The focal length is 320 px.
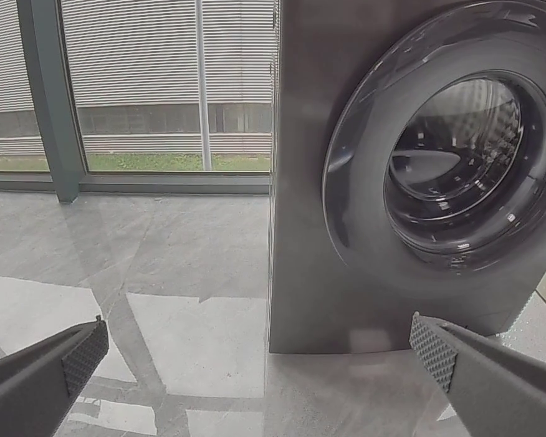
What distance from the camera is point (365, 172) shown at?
0.42 m

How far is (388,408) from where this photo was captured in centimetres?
60.1

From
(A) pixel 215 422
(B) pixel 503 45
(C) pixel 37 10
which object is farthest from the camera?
(C) pixel 37 10

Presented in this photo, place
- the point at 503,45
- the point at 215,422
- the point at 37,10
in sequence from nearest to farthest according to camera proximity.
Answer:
1. the point at 503,45
2. the point at 215,422
3. the point at 37,10

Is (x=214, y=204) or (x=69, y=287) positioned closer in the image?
(x=69, y=287)

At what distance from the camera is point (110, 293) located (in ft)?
2.66

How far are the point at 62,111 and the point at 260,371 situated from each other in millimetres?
1086

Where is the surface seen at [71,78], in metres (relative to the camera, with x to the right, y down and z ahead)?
(-0.767, -0.510, 1.012)

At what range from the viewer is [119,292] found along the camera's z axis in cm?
81.7

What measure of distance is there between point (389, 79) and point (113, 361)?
0.75 m

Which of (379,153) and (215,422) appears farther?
(215,422)

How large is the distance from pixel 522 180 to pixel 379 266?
0.29 meters

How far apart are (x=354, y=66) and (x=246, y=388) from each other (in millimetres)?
615

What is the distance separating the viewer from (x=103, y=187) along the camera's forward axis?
1.21 metres

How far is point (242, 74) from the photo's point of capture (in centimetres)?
106.0

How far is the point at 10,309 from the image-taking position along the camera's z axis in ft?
2.34

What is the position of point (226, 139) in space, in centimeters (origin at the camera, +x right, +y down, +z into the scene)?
(-17.8, -29.9, 120.8)

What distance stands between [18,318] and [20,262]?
9.58 inches

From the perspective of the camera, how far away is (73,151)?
3.675 feet

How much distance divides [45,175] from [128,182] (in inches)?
16.64

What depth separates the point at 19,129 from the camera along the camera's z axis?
111.4cm

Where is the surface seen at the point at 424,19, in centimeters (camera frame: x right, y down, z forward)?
(18.3, -22.5, 31.4)

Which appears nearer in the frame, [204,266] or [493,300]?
[493,300]
